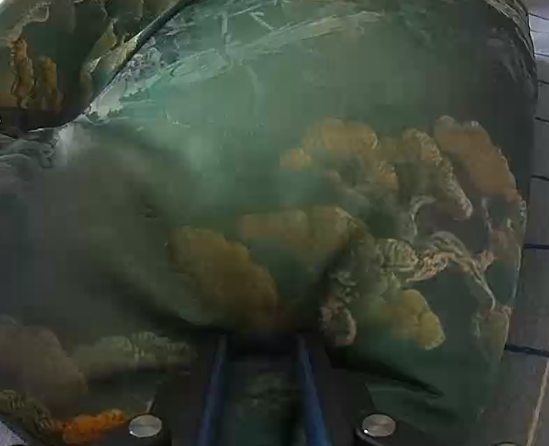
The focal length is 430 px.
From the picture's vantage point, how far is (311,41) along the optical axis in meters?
0.15

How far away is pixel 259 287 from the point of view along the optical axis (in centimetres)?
12.3

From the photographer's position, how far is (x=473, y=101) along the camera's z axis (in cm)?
15.1

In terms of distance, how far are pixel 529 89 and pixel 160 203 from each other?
0.18 m

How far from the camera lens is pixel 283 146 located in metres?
0.13

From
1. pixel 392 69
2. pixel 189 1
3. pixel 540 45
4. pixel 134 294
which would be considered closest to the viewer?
pixel 134 294

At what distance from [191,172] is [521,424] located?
0.14 meters

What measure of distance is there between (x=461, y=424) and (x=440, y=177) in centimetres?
8.1

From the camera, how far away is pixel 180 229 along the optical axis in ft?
0.41

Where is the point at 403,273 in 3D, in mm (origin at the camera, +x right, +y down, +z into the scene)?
(38, 15, 122)

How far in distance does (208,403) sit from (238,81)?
0.342 feet

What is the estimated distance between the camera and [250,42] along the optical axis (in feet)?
0.52

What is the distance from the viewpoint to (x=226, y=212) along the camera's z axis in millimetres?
125

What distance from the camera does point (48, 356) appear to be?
0.11 meters

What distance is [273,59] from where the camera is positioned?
148mm

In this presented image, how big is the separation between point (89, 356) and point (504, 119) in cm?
17.5

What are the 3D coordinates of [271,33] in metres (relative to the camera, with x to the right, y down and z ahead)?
(-0.001, -0.075, 0.159)

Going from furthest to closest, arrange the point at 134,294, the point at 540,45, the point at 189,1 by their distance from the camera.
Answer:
1. the point at 540,45
2. the point at 189,1
3. the point at 134,294

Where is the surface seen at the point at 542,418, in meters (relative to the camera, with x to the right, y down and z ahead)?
(0.092, 0.066, 0.114)

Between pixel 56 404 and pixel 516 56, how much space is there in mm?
242

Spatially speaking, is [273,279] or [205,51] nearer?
[273,279]

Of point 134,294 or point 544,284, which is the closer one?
point 134,294

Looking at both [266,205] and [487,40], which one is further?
[487,40]
